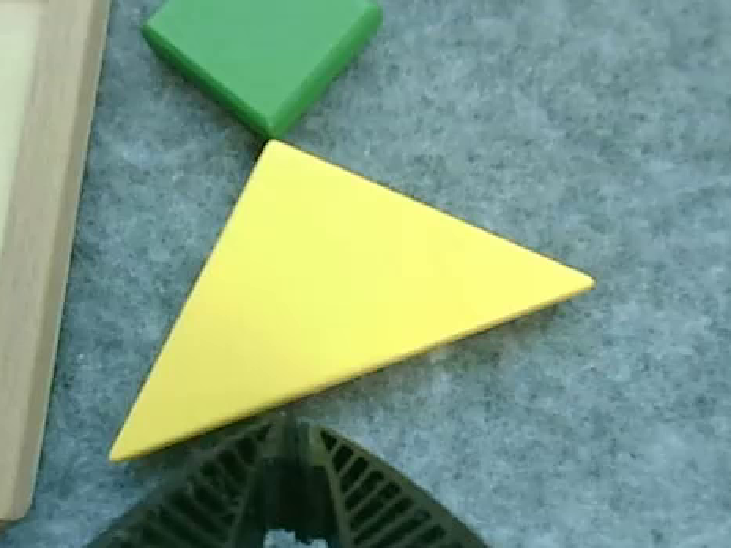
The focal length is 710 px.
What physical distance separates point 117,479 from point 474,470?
2.69 inches

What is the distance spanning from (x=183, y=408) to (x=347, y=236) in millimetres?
43

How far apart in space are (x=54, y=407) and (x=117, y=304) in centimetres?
2.3

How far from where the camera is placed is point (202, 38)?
0.463ft

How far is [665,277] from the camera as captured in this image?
14.5cm

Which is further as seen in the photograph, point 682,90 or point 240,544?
point 682,90

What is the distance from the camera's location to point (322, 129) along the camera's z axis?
0.149 meters

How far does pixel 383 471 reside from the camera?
108 mm

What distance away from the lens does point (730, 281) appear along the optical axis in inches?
5.71

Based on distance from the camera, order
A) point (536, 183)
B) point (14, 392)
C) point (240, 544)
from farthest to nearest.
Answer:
point (536, 183)
point (14, 392)
point (240, 544)

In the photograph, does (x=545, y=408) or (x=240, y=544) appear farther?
(x=545, y=408)

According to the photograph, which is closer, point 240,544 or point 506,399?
point 240,544

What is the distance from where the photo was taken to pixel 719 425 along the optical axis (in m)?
0.139

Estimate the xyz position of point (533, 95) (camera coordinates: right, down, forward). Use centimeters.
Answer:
(3.5, -3.7, 15.2)

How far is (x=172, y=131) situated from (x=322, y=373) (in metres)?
0.061

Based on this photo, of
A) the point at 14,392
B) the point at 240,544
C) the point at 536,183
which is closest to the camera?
the point at 240,544

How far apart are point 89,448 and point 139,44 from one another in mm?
84

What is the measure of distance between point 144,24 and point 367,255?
65mm

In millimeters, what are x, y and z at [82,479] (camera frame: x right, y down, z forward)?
(-54, 39, 133)

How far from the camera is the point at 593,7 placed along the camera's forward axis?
0.157m

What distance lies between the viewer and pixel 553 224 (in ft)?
0.480

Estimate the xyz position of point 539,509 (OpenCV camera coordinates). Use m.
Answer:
(0.033, 0.045, 0.135)

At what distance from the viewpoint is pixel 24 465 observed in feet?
0.415
